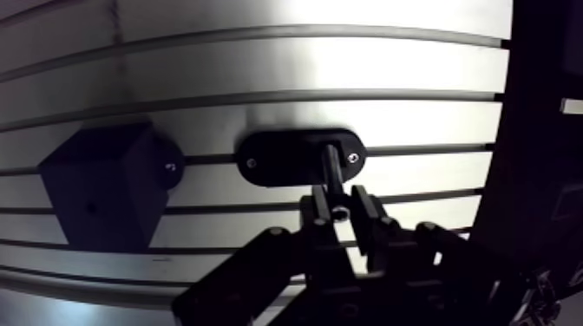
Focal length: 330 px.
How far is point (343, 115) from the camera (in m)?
0.259
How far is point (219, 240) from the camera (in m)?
0.313
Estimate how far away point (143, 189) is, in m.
0.230
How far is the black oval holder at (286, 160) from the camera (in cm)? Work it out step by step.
True span ≈ 10.8 cm
Edges: (233, 159), (367, 154)
Span in the image = √((367 - 233)² + (159 - 154)²) = 134 px
Depth = focal length × true span / span in the image = 330 × 10.8 / 134 = 26.6 cm
